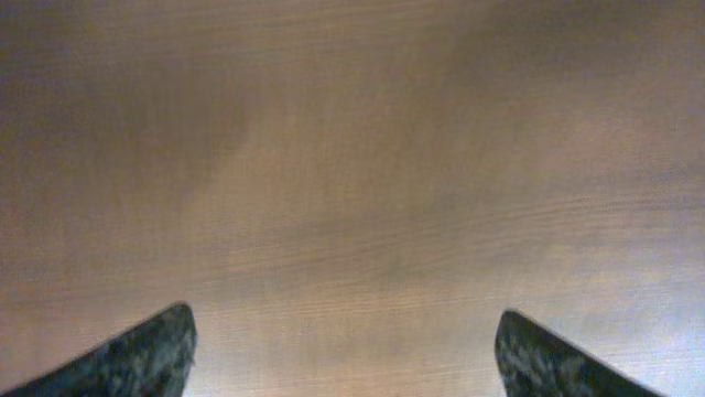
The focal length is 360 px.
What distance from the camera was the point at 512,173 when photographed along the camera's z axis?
0.787 ft

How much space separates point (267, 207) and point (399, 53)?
14.1 cm

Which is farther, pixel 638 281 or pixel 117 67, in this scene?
pixel 117 67

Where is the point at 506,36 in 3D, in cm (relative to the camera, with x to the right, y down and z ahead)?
(10.6, -11.2, 24.6)

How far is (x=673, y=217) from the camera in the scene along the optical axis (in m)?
0.23

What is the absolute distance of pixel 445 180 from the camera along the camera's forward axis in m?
0.24

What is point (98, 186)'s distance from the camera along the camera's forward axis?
0.25 metres

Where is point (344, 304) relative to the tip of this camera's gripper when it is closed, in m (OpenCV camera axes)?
(-0.005, 0.037, 0.145)

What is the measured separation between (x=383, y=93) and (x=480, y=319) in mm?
165

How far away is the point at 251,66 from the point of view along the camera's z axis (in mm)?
253

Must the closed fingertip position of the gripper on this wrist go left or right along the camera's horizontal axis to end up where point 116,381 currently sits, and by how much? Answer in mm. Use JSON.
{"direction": "left", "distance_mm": 41}

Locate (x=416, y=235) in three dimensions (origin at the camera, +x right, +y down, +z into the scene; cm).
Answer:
(4.3, 2.4, 24.0)

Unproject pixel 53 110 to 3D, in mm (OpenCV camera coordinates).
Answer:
(-219, -65, 258)

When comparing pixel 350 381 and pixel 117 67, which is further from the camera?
pixel 117 67

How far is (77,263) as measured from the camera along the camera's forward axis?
0.25 metres

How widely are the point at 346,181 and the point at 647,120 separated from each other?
20.6 cm

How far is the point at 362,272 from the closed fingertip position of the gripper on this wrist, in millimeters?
146

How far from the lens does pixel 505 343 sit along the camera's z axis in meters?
0.09

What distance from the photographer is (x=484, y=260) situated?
23.7cm

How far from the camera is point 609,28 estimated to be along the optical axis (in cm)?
24.3

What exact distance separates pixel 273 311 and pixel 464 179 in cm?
15.7

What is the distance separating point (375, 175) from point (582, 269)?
0.493ft

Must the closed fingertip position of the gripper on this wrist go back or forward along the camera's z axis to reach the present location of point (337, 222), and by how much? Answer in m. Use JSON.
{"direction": "forward", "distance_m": 0.148}

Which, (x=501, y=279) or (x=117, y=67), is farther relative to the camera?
(x=117, y=67)

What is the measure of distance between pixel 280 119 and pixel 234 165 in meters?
0.05
